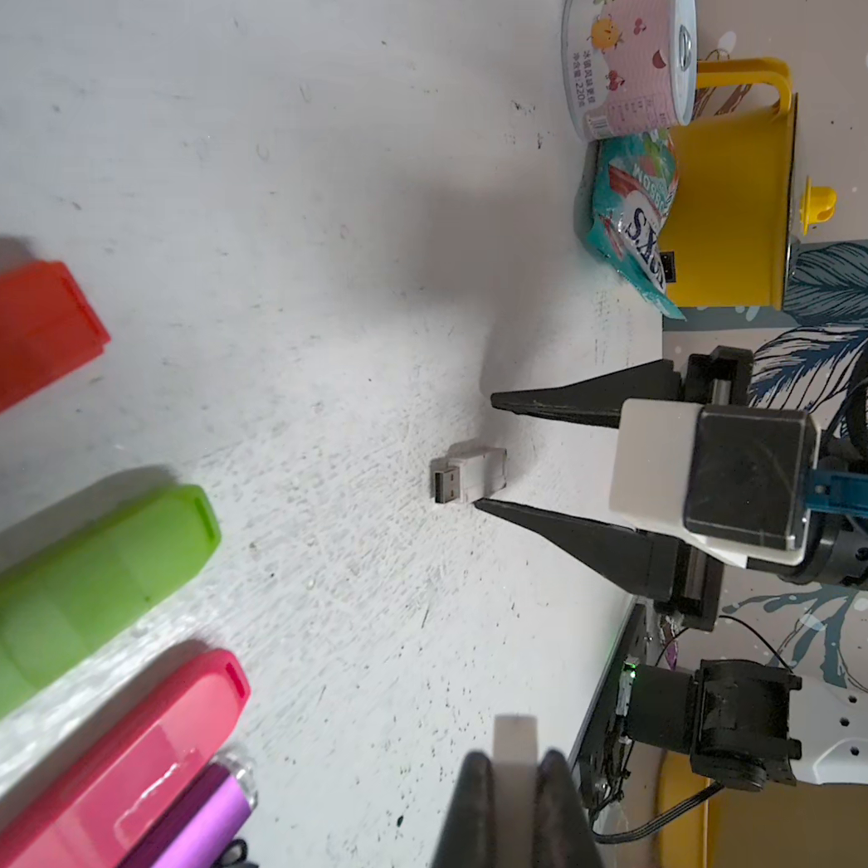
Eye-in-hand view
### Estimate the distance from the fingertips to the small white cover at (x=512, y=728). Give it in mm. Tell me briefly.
7 millimeters.

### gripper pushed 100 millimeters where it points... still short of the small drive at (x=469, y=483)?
yes

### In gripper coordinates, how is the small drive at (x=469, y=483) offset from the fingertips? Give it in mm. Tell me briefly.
Move 18 millimeters left, 32 millimeters down and 151 millimeters forward.

